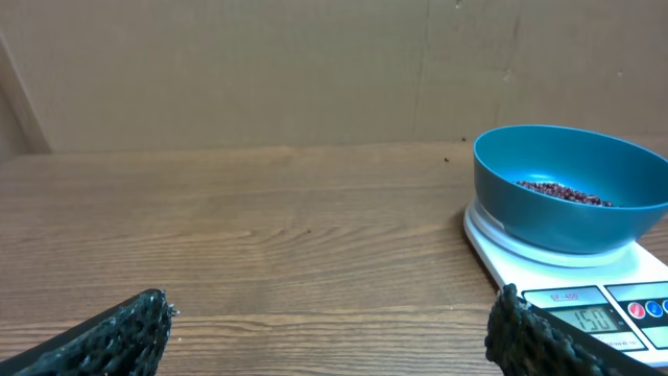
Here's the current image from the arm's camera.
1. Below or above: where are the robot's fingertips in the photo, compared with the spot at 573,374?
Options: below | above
above
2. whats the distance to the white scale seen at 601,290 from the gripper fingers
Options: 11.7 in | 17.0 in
11.7 in
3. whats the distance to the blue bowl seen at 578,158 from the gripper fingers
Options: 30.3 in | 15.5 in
15.5 in
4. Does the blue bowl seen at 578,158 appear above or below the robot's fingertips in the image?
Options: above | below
above
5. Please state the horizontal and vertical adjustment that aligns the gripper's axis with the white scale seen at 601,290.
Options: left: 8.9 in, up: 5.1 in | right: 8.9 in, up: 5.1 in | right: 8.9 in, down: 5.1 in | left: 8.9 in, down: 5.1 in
right: 8.9 in, down: 5.1 in
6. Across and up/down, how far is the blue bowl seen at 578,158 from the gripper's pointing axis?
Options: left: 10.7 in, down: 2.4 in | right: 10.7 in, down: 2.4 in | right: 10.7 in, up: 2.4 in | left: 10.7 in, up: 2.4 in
right: 10.7 in, down: 2.4 in
